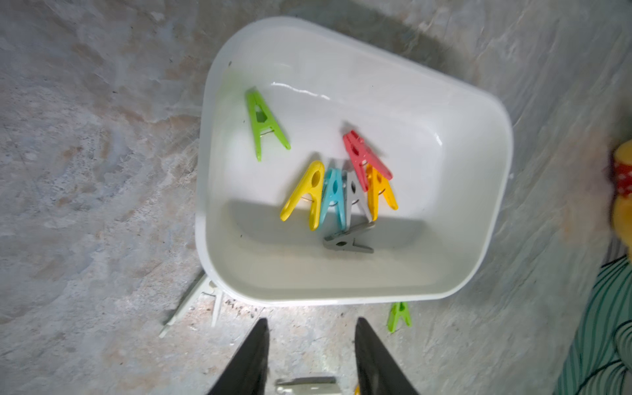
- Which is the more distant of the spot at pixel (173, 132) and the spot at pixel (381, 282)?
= spot at pixel (381, 282)
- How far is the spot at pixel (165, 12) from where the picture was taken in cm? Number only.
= 15.7
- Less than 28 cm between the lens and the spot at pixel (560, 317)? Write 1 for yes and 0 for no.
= 0
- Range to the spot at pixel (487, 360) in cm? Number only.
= 35.0
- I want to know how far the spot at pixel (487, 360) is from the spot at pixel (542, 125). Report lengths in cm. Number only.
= 33.5
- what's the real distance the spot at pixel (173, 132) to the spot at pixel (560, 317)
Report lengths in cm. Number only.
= 64.2
